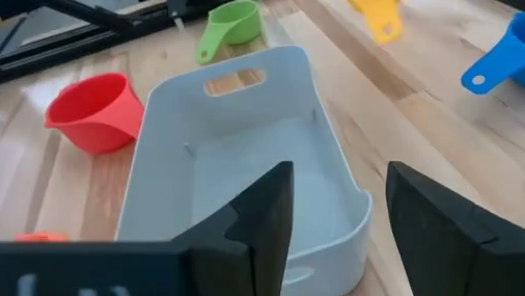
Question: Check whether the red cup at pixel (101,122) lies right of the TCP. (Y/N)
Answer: N

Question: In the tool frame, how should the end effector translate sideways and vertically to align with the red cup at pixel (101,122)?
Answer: left 21.9 centimetres, down 6.1 centimetres

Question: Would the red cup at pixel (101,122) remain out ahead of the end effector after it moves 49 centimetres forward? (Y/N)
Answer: N

